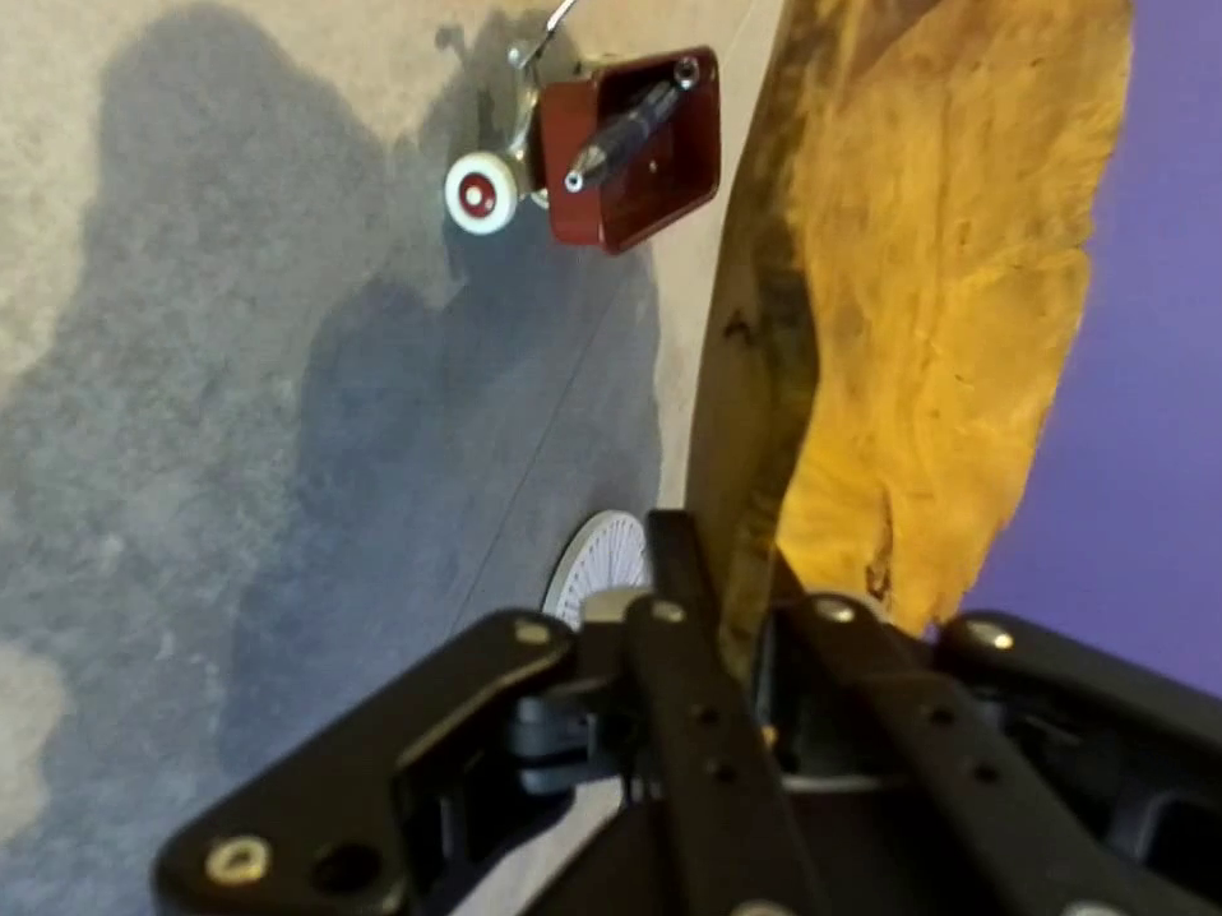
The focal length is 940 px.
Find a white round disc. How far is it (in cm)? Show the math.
Position in the image: (482, 186)
Opposite edges: (482, 151), (482, 234)
Apparent size = 234 - 151 = 83 px
Actual size: about 2.1 cm
Depth = focal length * actual size / apparent size = 940 * 2.1 / 83 = 23.8 cm
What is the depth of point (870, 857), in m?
0.09
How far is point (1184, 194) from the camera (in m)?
0.57
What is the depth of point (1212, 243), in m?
0.56
